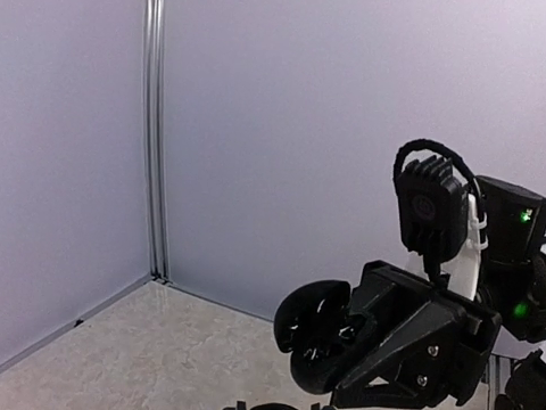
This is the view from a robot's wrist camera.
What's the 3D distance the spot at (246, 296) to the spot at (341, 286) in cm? Straight-line distance, the spot at (246, 296) to the spot at (341, 286): 67.4 centimeters.
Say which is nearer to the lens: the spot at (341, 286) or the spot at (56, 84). Of the spot at (341, 286) and the spot at (56, 84), the lower depth value goes to the spot at (341, 286).
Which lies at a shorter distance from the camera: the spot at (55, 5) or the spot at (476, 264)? Out of the spot at (55, 5) and the spot at (476, 264), closest to the camera is the spot at (476, 264).
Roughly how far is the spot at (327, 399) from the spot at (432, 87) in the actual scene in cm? In the real scene, the spot at (327, 399) and the spot at (432, 87) are separated by 49.8 centimeters, point to point.
